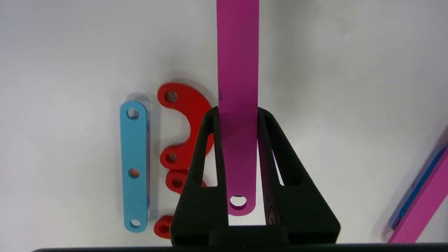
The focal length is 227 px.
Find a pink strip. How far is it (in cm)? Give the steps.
Position in the image: (238, 105)
Endpoints: (219, 108), (257, 108)
Span in pixels = 257 - 219 = 38 px
Actual span ≈ 2.0 cm
Depth = focal length · actual span / span in pixels = 227 · 2.0 / 38 = 11.9 cm
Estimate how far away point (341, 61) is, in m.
0.169
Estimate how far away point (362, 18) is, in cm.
16.1
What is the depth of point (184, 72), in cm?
17.3
